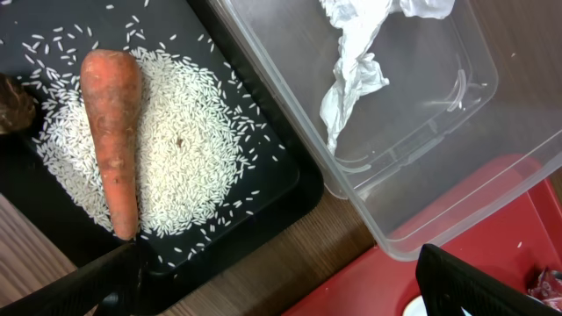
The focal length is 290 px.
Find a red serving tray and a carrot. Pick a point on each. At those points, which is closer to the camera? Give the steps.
Red serving tray: pixel (371, 289), depth ≈ 29.4 cm
Carrot: pixel (110, 73), depth ≈ 18.4 cm
Depths: 18.4 < 29.4
Closer: carrot
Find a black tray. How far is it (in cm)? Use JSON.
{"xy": [30, 188], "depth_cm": 21.5}
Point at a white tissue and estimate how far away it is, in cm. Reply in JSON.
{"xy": [357, 16], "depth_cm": 20.4}
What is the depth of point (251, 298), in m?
0.278
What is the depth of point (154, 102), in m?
0.222
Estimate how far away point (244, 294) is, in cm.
27.6
